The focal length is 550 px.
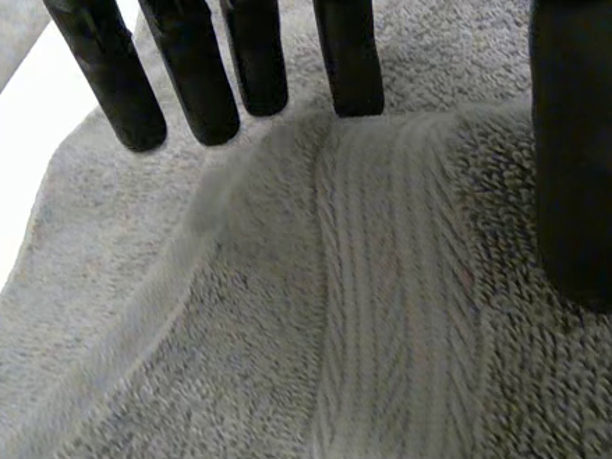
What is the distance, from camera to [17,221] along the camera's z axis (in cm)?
38.1

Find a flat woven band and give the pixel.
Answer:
[381, 339]

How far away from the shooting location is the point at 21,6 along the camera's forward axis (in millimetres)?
568

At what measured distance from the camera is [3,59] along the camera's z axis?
55.4cm

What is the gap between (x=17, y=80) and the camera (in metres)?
0.55

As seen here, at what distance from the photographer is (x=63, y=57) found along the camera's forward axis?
504mm
